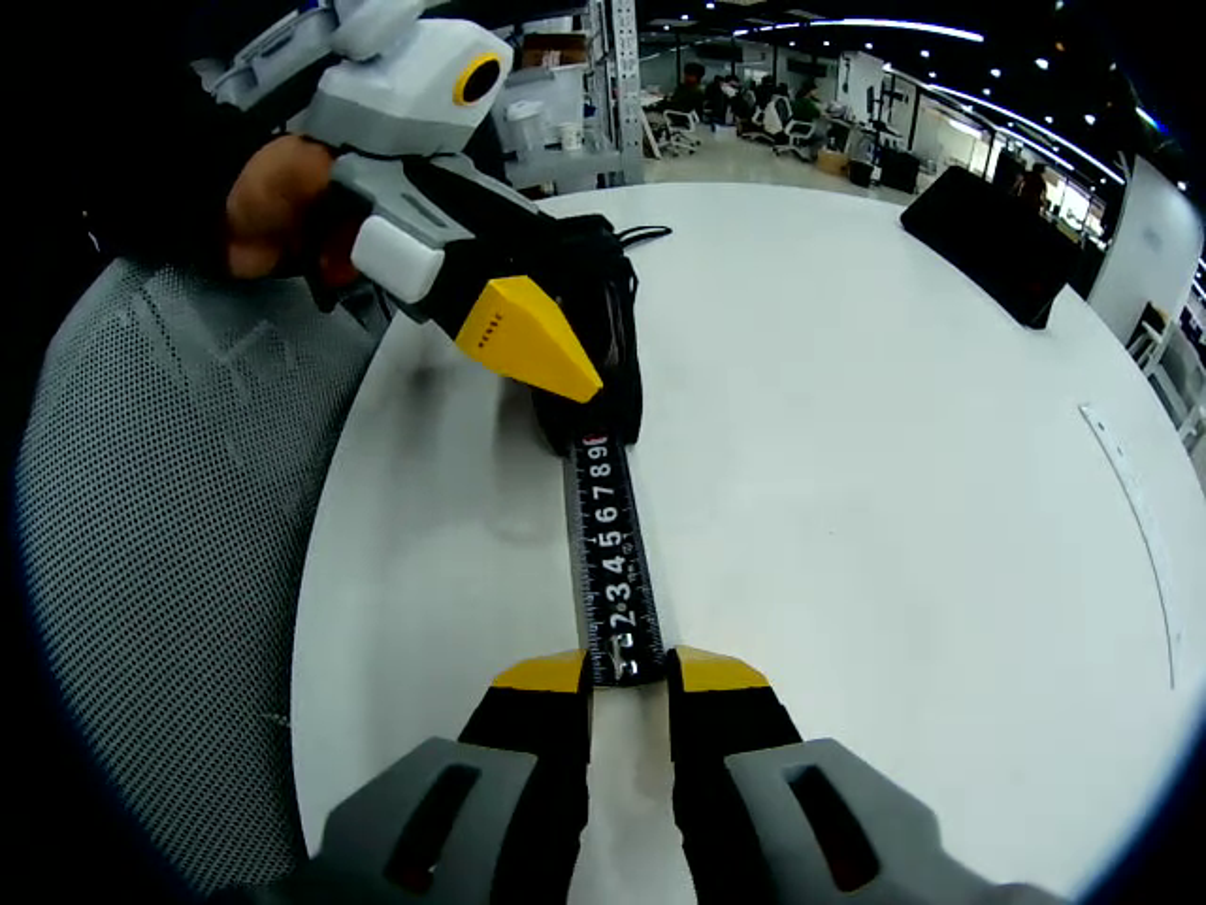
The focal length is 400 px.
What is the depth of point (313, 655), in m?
0.124
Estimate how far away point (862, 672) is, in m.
0.110
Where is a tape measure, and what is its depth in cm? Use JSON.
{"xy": [622, 626], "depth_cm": 11.7}
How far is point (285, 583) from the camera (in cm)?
15.5
